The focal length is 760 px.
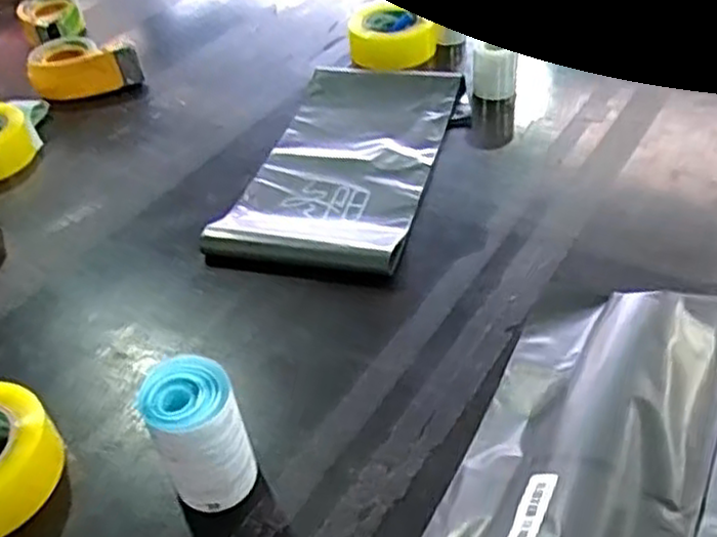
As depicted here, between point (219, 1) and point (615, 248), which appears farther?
point (219, 1)

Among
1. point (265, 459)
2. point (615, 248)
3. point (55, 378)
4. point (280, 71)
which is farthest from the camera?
point (280, 71)

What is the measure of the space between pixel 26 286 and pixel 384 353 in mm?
389

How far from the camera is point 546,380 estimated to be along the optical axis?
24.45 inches

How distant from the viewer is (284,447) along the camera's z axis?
23.90 inches

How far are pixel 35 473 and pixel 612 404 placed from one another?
0.433 meters

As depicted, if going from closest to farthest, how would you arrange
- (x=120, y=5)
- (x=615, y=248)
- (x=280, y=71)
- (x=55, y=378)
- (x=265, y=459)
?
(x=265, y=459)
(x=55, y=378)
(x=615, y=248)
(x=280, y=71)
(x=120, y=5)

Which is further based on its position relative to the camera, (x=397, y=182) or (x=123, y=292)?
(x=397, y=182)

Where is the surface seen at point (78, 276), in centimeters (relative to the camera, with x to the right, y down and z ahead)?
(-29.5, 0.8, 79.7)

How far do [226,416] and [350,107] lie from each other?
22.08 inches

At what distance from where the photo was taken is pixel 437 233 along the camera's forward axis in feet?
2.585

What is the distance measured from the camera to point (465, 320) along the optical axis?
0.698 metres

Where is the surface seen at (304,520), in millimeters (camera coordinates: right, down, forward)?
(-40, 185, 556)

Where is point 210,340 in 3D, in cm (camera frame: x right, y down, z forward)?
(-13.9, 6.8, 71.2)

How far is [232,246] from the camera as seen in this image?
2.617 feet

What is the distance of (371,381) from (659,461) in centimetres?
24.5

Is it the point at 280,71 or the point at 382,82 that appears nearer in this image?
the point at 382,82

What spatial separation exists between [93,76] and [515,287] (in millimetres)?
702

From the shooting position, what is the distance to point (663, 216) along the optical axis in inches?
30.89

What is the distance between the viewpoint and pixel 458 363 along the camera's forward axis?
658 millimetres

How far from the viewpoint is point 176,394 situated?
1.736 feet

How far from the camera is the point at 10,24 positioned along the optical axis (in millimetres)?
1352

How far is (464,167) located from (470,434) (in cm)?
37.5
